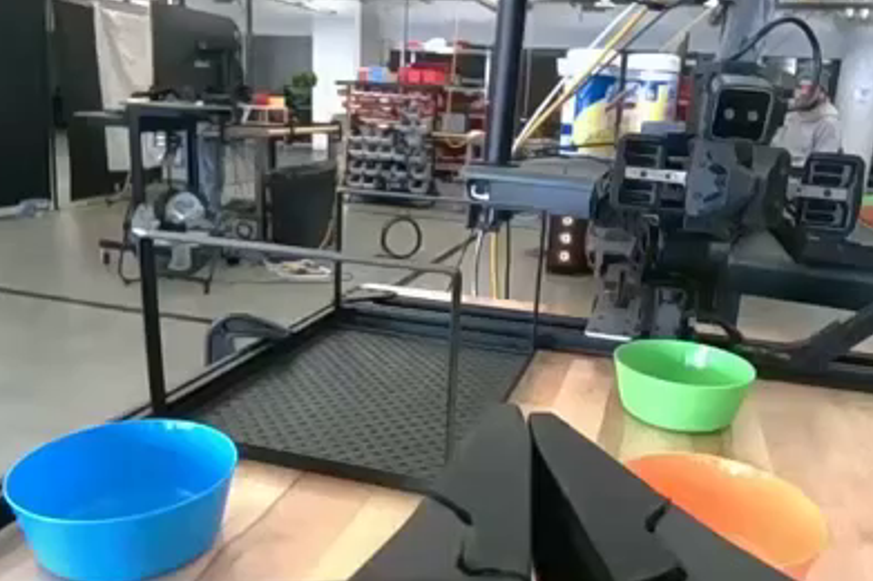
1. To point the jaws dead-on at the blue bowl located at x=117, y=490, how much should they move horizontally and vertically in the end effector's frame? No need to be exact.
left by 8 in; down by 7 in
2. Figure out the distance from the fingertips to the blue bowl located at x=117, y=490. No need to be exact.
~15 in
